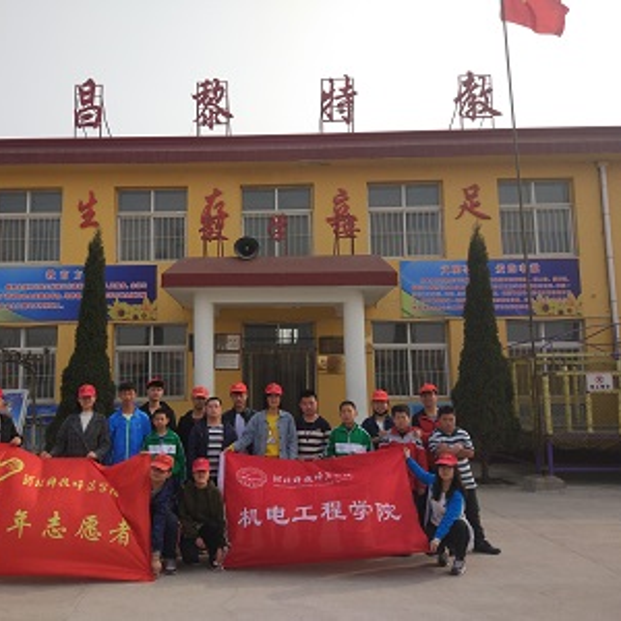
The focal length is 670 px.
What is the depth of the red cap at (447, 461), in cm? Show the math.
Edges: (434, 461), (457, 464)
True span ≈ 20.9 cm
Apparent span = √((457 − 434)² + (464 − 461)²) = 23 px
Depth = focal length × true span ÷ apparent span = 670 × 20.9 ÷ 23 = 608.8 cm
